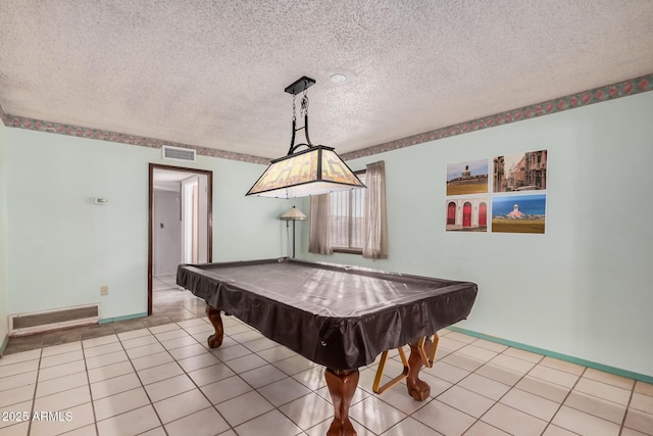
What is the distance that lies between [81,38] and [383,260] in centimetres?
399

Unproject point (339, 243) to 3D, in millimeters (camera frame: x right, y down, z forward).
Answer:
(226, 451, 5328)

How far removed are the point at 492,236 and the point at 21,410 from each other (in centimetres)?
435

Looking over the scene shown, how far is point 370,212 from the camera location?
182 inches

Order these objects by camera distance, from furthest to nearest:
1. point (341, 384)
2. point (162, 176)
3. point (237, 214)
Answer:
1. point (162, 176)
2. point (237, 214)
3. point (341, 384)

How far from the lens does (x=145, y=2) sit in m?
1.67

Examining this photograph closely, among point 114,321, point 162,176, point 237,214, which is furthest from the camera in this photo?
point 162,176

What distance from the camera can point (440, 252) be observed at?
387 cm

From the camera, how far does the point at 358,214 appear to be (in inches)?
197

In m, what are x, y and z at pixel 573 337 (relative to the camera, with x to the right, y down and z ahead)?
(2.34, 1.13, 2.85)

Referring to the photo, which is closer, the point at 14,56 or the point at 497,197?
the point at 14,56

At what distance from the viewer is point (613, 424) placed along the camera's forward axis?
1.98m

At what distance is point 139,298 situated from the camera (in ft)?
14.0

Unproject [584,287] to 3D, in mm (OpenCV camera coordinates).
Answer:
(2394, 645, 2799)

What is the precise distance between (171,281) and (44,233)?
3460 mm

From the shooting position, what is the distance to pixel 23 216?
3512mm

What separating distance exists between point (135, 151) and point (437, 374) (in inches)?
182

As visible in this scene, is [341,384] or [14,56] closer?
[341,384]

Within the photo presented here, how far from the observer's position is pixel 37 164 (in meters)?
3.59

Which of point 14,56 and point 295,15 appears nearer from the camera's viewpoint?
point 295,15

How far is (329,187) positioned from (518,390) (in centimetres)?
226

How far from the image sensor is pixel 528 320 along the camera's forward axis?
124 inches

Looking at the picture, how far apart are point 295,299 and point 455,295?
3.64 feet
